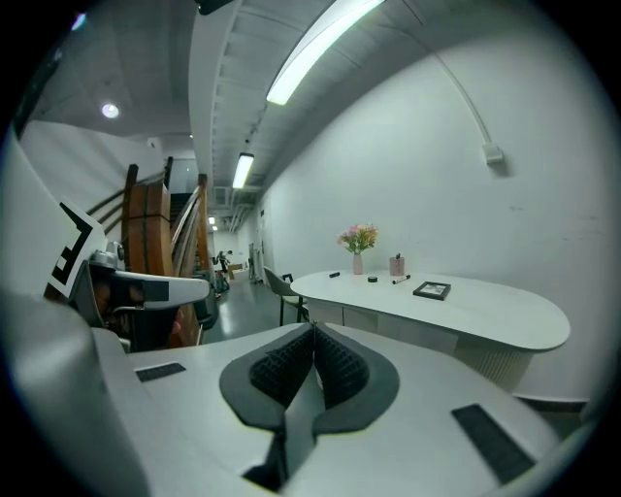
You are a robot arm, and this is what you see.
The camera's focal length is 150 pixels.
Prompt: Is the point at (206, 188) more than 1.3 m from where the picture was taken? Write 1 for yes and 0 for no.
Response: 1

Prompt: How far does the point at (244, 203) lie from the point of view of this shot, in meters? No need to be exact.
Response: Approx. 3.9 m

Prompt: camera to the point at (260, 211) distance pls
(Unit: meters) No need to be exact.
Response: Approx. 3.5 m

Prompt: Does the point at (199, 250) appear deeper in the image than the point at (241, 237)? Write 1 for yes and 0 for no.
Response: 0

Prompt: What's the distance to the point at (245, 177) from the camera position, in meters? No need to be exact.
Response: Approx. 2.4 m

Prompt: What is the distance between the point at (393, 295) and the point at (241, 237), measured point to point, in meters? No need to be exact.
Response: Approx. 4.6 m

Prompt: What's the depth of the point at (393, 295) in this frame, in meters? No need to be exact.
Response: Approx. 0.5 m

